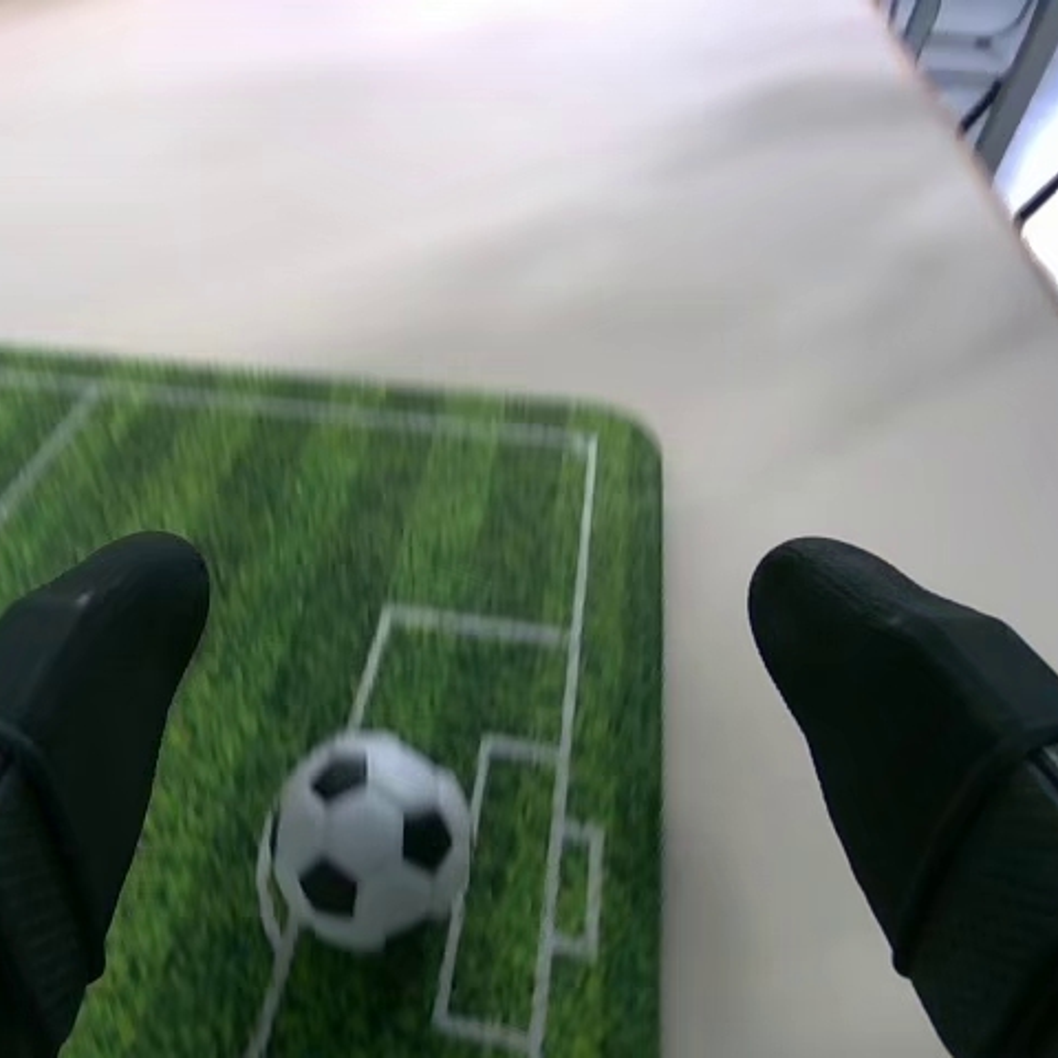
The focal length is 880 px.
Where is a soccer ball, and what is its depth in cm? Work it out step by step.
Position in the image: (369, 838)
Edges: (276, 881), (461, 794)
Span in the image = sqrt((461 - 276)^2 + (881 - 794)^2) = 204 px
Actual span ≈ 2.3 cm
Depth = focal length * actual span / span in the image = 880 * 2.3 / 204 = 9.9 cm
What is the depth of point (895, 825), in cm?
7.6
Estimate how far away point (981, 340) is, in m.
0.185
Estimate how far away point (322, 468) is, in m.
0.156
